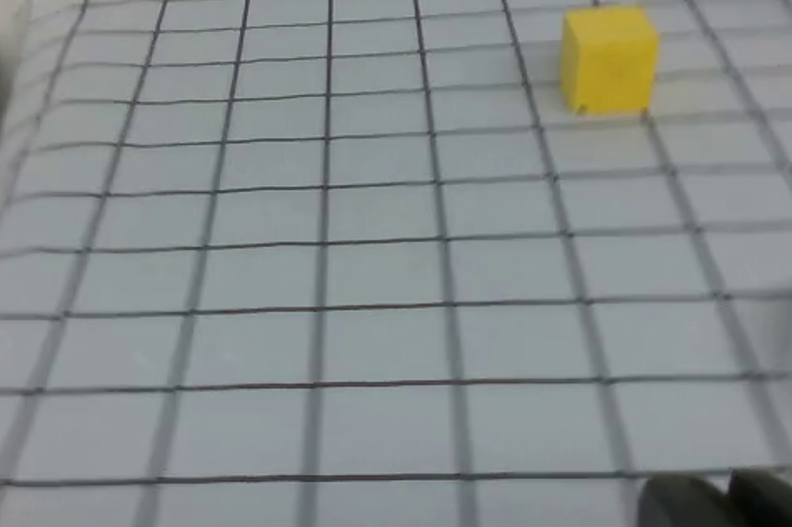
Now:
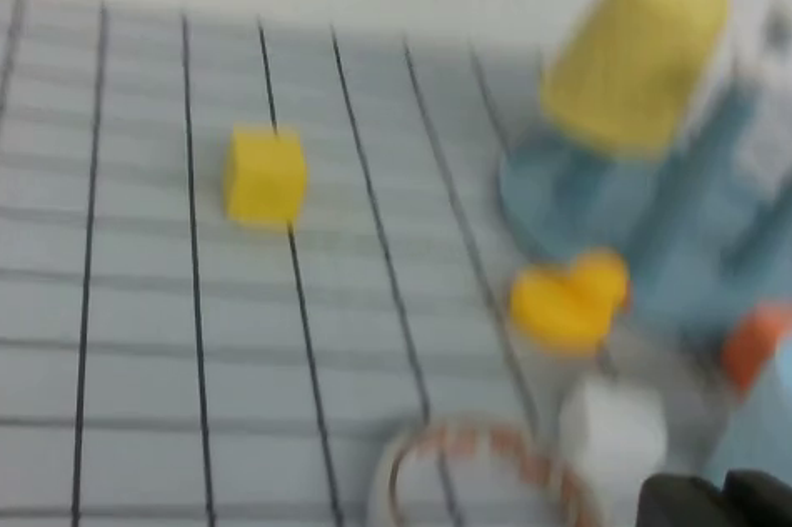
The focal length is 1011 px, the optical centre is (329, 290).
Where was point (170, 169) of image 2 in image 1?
[504, 78]
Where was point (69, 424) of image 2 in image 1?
[439, 306]
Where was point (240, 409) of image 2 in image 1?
[623, 280]
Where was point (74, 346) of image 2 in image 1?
[432, 240]
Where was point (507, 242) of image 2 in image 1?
out of view
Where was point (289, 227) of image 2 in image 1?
[643, 112]
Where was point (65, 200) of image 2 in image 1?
[405, 120]
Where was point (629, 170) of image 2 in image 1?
out of view
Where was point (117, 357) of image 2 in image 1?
[481, 245]
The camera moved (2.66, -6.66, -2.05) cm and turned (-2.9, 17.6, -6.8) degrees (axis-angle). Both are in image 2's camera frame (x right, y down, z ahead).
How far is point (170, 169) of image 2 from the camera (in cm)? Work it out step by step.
In image 1: (504, 78)
Lens distortion: small
With the camera's turn undone = (504, 78) rotated by (2.9, -17.6, 6.8) degrees = (219, 30)
Disparity in y = 30 - 169 = -139 px
Pixels from centre = 30 - 290 = -260 px
Depth = (focal length · move down - pixels from centre · move ahead) / disparity = (1011 · (-6.66) - (-260) · (-2.05)) / (-139) = (-6733.26 - 533) / (-139) = -7266.26 / (-139) = 52.3 cm
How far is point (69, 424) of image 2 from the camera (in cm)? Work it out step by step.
In image 1: (439, 306)
Lens distortion: small
With the camera's turn undone = (439, 306) rotated by (2.9, -17.6, 6.8) degrees = (126, 249)
Disparity in y = 249 - 424 = -175 px
Pixels from centre = 249 - 290 = -41 px
Depth = (focal length · move down - pixels from centre · move ahead) / disparity = (1011 · (-6.66) - (-41) · (-2.05)) / (-175) = (-6733.26 - 84.05) / (-175) = -6817.31 / (-175) = 39.0 cm
